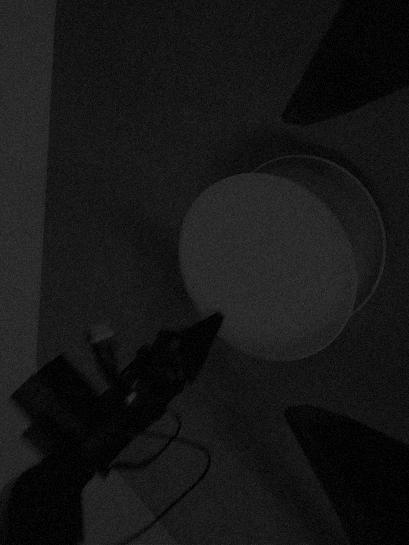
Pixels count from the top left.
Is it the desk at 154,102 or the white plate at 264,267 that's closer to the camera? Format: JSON {"result": "white plate"}
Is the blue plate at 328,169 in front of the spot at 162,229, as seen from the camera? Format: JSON {"result": true}
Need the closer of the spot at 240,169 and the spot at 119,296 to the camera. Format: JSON {"result": "spot at 240,169"}
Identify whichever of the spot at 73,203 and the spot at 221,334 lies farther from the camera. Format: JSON {"result": "spot at 73,203"}
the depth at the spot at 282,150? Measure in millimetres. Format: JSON {"result_mm": 451}
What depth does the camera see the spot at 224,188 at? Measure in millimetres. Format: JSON {"result_mm": 379}
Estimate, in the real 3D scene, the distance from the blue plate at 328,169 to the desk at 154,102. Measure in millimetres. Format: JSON {"result_mm": 292}
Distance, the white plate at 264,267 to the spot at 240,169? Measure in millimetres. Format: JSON {"result_mm": 158}
